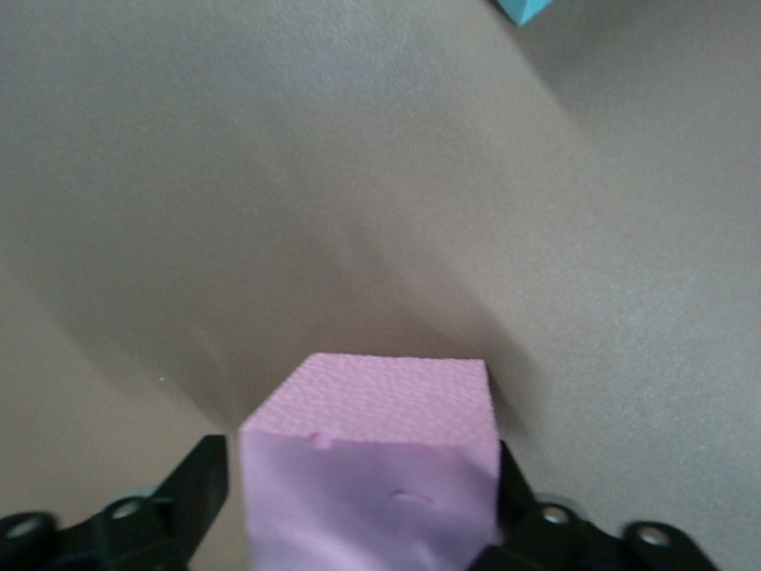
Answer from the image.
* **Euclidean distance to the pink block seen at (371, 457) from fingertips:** 7 centimeters
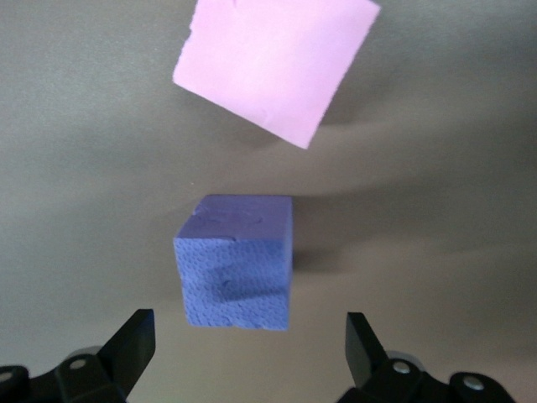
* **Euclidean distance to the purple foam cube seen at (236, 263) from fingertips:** 3 centimeters
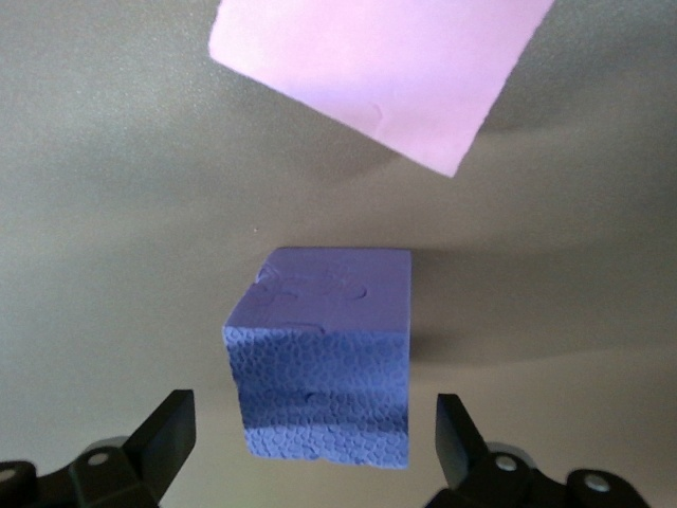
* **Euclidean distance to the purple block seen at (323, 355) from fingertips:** 5 centimeters
